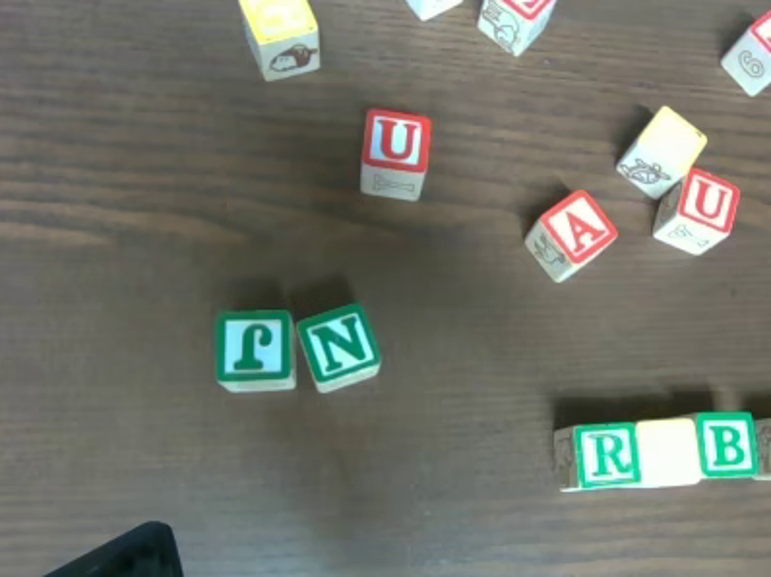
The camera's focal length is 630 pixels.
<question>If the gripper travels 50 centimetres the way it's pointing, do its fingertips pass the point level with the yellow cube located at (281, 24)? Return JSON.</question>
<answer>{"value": true}</answer>
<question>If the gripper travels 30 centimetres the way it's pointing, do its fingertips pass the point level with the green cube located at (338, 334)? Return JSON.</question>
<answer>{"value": true}</answer>
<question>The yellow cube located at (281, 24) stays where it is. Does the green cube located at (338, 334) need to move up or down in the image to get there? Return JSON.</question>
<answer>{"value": "up"}</answer>
